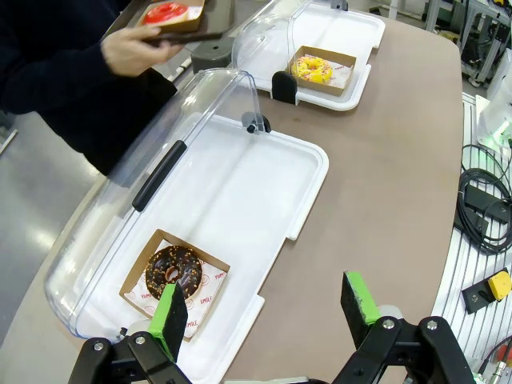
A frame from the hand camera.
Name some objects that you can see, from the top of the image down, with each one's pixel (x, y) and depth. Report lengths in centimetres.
- white display tray: [318, 26], 73.8 cm
- clear plastic lid: [266, 45], 52.1 cm
- cardboard tray: [346, 60], 62.0 cm
- yellow donut: [317, 70], 59.5 cm
- white display tray: [236, 195], 50.3 cm
- chocolate donut: [180, 265], 42.5 cm
- clear plastic lid: [74, 274], 28.1 cm
- cardboard tray: [131, 280], 42.7 cm

